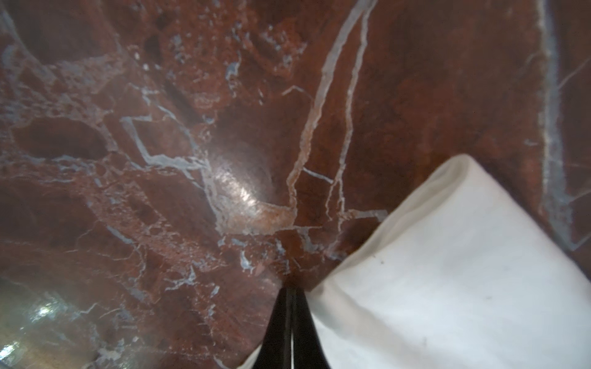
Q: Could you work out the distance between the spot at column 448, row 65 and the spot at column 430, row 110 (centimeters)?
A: 1.3 centimeters.
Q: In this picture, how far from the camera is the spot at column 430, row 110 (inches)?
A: 2.8 inches.
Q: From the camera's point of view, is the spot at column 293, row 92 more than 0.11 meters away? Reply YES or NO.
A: NO.
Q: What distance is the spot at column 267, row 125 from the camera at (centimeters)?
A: 7.6 centimeters.
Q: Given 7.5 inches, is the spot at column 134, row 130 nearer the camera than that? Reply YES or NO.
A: YES.
